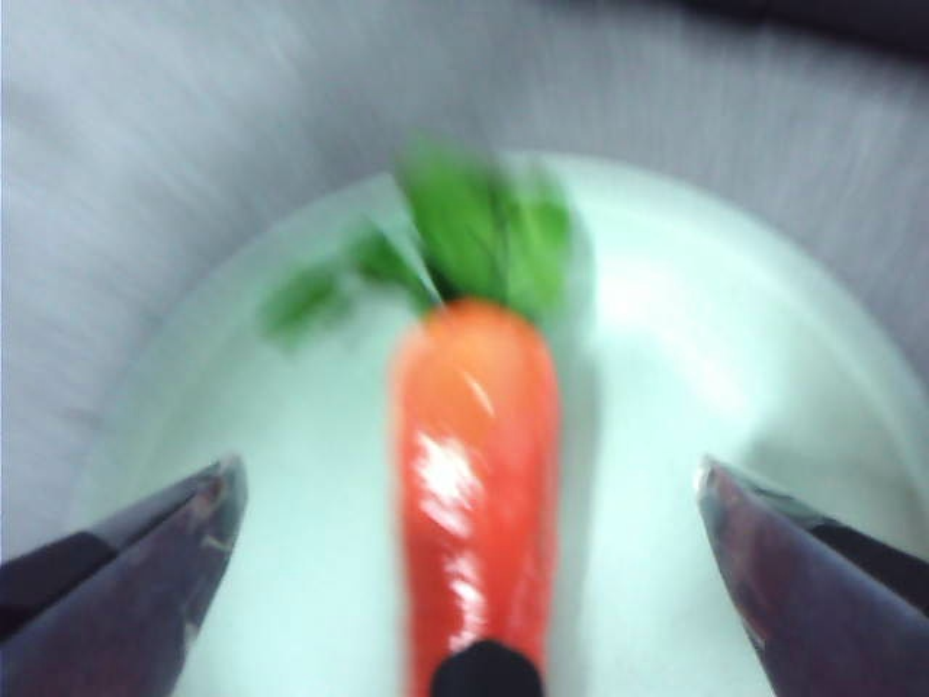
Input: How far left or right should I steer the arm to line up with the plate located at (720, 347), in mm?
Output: About 64 mm right.
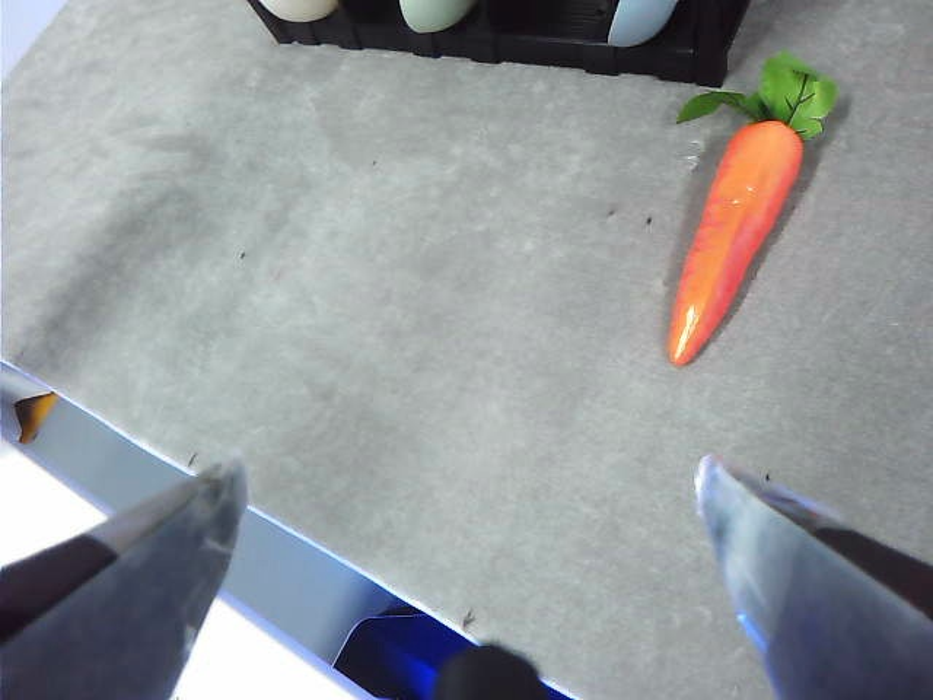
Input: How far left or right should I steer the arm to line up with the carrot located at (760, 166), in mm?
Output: About 148 mm right.
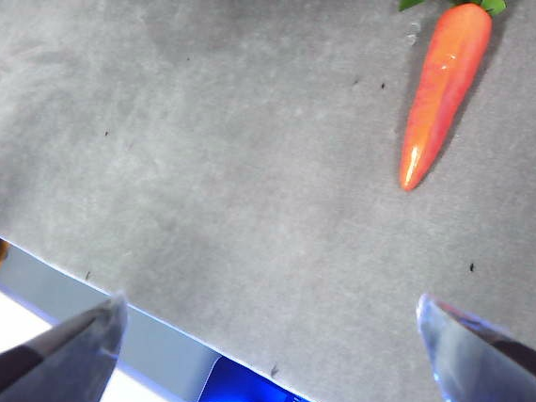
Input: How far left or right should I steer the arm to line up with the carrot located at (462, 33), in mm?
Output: About 133 mm right.
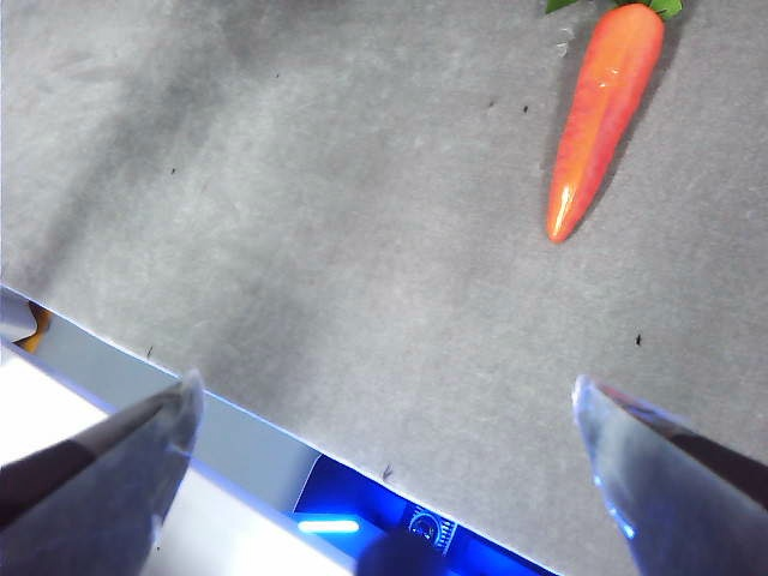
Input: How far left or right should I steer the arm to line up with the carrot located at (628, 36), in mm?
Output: About 131 mm right.
